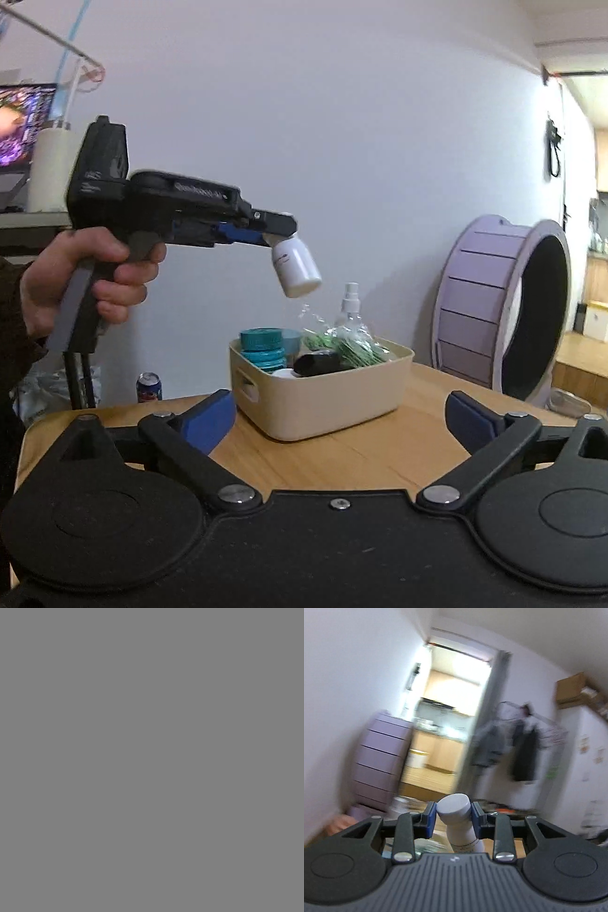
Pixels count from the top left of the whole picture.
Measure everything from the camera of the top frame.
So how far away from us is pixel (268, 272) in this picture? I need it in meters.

The camera is 0.985 meters from pixel (268, 272).

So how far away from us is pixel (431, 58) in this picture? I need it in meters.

The camera is 1.103 meters from pixel (431, 58).

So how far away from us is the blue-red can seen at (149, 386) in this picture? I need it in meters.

The camera is 0.753 meters from the blue-red can seen at (149, 386).

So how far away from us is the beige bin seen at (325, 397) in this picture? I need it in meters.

The camera is 0.327 meters from the beige bin seen at (325, 397).

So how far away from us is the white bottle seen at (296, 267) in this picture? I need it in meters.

The camera is 0.279 meters from the white bottle seen at (296, 267).

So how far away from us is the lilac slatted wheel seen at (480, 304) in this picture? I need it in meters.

The camera is 1.047 meters from the lilac slatted wheel seen at (480, 304).

